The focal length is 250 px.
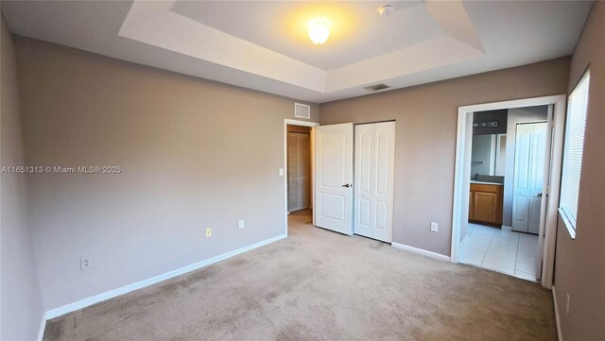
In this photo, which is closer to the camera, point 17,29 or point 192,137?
point 17,29

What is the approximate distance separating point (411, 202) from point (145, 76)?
3729 mm

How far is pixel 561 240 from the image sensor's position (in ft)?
7.27

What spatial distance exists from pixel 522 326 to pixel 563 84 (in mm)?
2330

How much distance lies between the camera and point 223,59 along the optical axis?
2.65 m

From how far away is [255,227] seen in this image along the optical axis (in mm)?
3846

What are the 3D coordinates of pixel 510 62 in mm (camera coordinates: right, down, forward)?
(2192, -1133, 2621)

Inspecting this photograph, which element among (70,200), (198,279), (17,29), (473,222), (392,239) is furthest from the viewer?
(473,222)

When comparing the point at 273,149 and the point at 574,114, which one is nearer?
the point at 574,114

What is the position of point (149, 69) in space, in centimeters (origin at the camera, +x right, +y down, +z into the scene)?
(-165, -109, 269)

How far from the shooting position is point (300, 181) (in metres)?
6.20

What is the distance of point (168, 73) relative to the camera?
2.83 m

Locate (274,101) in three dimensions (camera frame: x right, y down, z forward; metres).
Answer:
(-0.44, -1.10, 3.96)

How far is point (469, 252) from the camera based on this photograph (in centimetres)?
358

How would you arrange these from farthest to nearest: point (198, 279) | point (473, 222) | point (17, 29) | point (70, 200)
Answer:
1. point (473, 222)
2. point (198, 279)
3. point (70, 200)
4. point (17, 29)

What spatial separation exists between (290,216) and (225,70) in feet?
11.8

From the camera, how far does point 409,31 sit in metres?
2.51

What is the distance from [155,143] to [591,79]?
361 cm

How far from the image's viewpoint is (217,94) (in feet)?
10.7

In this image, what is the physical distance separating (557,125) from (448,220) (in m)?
1.51

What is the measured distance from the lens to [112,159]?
2.49 metres

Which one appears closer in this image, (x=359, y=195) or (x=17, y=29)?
(x=17, y=29)

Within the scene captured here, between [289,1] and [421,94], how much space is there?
2307mm
